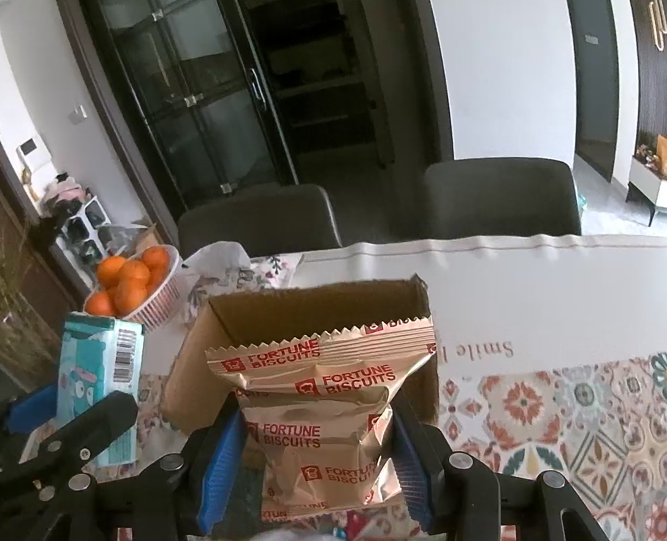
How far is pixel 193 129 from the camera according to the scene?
1.409 meters

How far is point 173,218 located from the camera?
5.672 feet

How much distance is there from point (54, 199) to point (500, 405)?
207.7 cm

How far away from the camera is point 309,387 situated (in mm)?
90

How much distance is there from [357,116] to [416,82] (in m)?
1.692

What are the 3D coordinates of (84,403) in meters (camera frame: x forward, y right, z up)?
(0.109, -0.114, -0.057)

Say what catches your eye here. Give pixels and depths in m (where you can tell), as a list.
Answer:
- biscuit bag (322, 420): 0.088 m
- patterned tablecloth (630, 426)

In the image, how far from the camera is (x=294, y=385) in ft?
0.299

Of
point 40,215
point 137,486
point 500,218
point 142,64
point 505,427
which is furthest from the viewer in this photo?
point 40,215

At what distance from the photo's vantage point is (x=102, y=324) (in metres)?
0.119

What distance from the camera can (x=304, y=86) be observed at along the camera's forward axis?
2739 millimetres

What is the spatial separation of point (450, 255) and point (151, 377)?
0.550m

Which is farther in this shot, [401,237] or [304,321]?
[401,237]

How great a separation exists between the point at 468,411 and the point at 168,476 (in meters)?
0.349

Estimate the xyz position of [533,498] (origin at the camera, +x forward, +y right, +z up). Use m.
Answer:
(0.057, 0.053, -0.055)

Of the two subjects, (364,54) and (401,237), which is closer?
(364,54)

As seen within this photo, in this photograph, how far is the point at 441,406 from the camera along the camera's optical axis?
0.342 m

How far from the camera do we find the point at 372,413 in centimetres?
8.6
